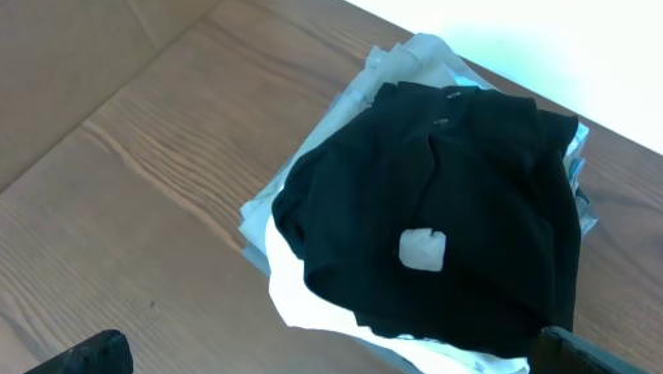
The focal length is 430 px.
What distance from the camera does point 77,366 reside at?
0.244 ft

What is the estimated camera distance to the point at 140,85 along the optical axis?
21.24 inches

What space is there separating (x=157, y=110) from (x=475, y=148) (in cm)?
39.2

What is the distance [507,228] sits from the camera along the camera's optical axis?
270 millimetres

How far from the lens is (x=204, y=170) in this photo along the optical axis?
18.85 inches

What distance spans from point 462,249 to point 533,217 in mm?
53

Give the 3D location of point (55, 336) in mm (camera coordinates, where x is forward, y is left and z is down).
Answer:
(403, 268, 145)

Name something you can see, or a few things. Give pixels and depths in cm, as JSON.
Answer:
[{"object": "white garment", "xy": [447, 356], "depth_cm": 29.4}, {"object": "crumpled black shirt", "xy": [473, 173], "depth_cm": 28.3}]

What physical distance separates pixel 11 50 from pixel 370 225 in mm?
391

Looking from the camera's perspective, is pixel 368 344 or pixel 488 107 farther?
pixel 368 344

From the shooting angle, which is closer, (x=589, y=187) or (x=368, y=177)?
(x=368, y=177)

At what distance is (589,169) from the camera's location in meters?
0.455

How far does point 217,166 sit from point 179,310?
0.161 m

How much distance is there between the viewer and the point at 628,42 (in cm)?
39.7

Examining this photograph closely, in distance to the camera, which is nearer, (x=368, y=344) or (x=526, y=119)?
(x=526, y=119)

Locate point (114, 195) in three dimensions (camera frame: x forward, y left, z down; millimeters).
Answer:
(470, 242, 10)

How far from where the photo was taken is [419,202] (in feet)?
0.933

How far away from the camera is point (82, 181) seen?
0.480m
